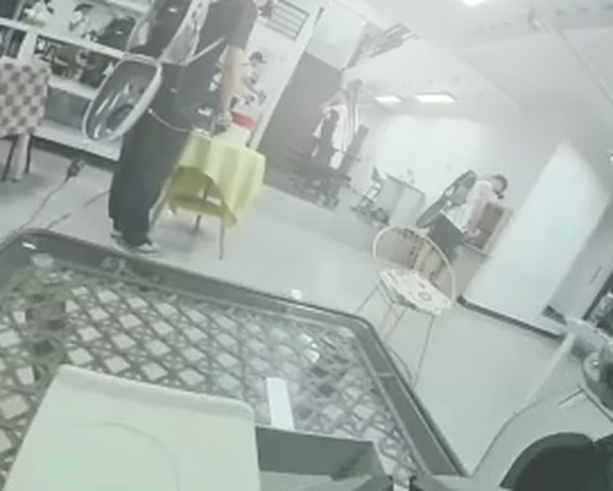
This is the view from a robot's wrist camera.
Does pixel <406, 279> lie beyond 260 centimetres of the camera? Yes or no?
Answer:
No.
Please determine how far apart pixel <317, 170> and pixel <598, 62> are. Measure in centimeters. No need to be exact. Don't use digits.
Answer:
Three hundred forty-nine centimetres.
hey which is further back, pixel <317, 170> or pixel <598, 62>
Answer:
Pixel <317, 170>.
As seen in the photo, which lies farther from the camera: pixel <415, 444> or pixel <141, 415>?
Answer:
Pixel <415, 444>.
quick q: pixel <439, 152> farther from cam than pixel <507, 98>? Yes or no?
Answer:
Yes.
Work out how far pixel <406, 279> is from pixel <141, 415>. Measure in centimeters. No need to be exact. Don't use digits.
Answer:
One hundred seventy-one centimetres.
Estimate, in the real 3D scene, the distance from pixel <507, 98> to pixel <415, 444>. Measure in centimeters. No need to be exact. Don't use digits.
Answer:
Four hundred sixty-two centimetres.
